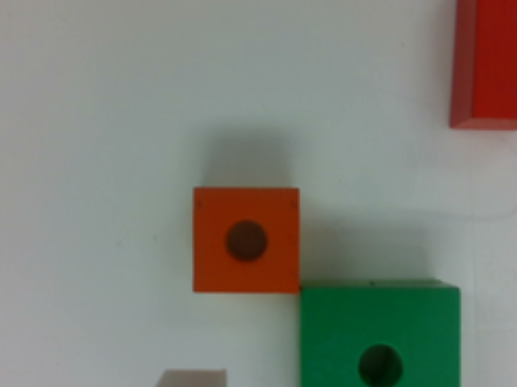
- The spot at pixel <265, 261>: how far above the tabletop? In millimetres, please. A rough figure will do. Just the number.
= 33
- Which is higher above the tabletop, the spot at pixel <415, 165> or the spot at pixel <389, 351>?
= spot at pixel <389, 351>
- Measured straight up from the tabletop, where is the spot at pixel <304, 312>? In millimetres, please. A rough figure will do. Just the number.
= 32
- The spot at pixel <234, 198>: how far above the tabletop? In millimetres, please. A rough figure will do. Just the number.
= 32
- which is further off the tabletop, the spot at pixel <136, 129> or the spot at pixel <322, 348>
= spot at pixel <322, 348>
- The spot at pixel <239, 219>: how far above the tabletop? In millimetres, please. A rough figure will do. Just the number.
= 32
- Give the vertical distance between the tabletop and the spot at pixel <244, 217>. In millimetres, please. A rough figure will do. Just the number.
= 32
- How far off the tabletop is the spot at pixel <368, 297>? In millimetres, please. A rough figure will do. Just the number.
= 33
